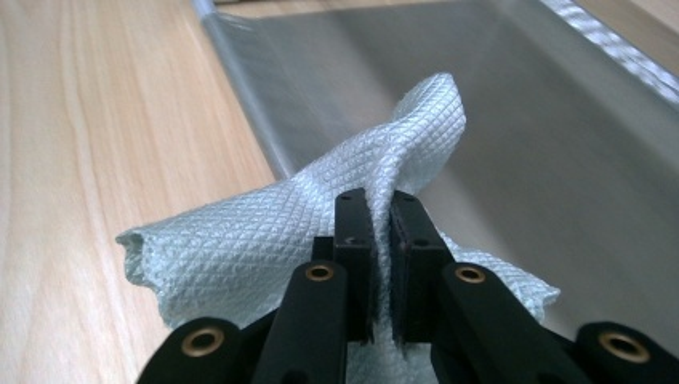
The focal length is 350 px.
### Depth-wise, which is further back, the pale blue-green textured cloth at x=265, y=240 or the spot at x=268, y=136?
the spot at x=268, y=136

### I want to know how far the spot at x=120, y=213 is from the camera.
4.7 inches

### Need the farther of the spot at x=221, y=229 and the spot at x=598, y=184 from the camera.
the spot at x=598, y=184

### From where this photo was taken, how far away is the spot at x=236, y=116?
6.0 inches

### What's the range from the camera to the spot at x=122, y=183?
5.0 inches

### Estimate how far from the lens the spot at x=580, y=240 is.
5.8 inches

